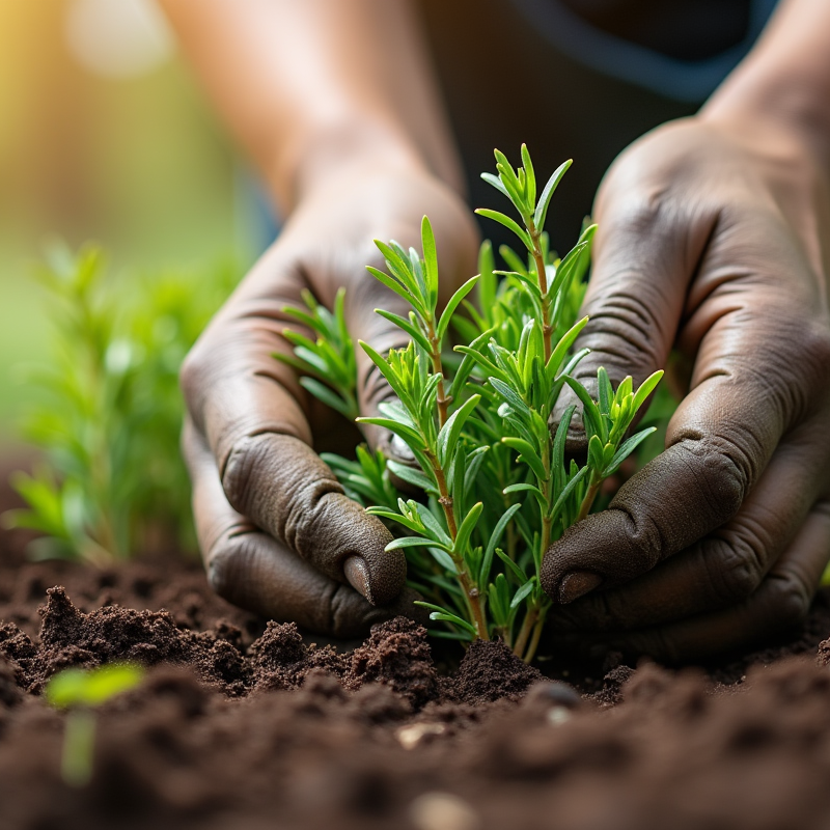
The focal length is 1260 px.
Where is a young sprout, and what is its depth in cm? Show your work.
Pixel: (479, 418)
Endpoints: (479, 638), (498, 154)
Size in pixels = √((498 - 479)² + (638 - 154)²) = 484 px
Physical size ≈ 14.5 cm
Distance = focal length · physical size / size in pixels = 1260 · 14.5 / 484 = 37.7 cm
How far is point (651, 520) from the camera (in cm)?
36.9
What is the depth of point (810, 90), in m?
0.517
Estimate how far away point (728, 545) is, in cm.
39.4
